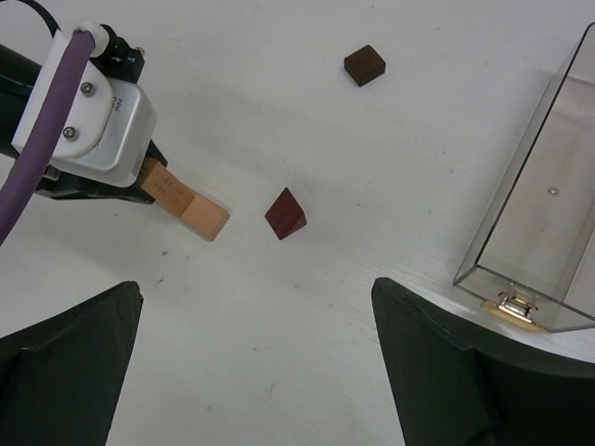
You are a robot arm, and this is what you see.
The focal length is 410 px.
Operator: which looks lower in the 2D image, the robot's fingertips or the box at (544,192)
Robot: The robot's fingertips
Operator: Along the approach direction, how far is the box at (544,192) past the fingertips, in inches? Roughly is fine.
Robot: ~6 inches
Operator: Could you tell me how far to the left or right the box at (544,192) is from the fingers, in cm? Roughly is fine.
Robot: Right: 23 centimeters
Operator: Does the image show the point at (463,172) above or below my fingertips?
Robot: Above
